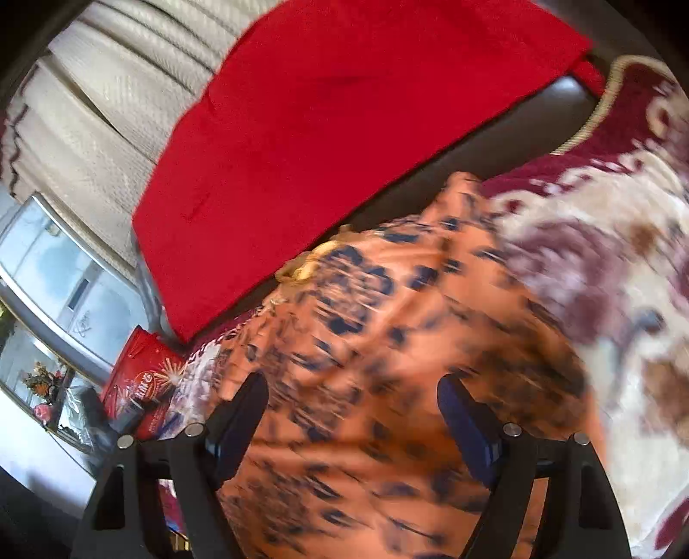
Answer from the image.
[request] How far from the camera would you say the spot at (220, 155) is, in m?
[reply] About 0.493 metres
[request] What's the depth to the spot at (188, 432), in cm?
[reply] About 6.9 centimetres
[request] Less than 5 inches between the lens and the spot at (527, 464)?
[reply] Yes
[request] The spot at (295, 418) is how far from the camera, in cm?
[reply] About 22.0 centimetres
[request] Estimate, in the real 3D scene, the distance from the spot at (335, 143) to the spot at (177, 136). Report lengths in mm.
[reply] About 549 millimetres
